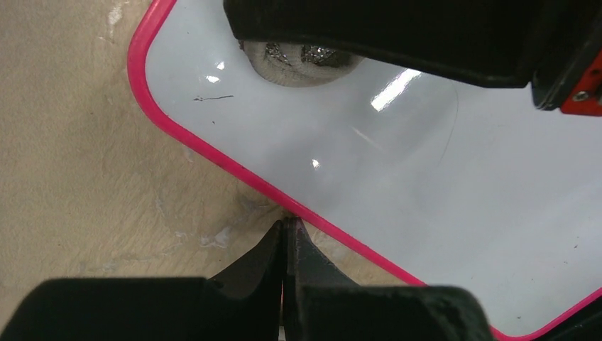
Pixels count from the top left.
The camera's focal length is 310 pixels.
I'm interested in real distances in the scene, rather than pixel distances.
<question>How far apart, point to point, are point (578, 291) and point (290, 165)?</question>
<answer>22.3 cm</answer>
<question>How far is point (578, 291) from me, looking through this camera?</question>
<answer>20.7 cm</answer>
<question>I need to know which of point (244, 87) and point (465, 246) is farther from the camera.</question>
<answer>point (465, 246)</answer>
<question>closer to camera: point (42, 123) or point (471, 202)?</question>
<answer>point (42, 123)</answer>
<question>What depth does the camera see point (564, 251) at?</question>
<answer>18.6 cm</answer>
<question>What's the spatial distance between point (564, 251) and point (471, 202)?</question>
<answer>8.4 cm</answer>
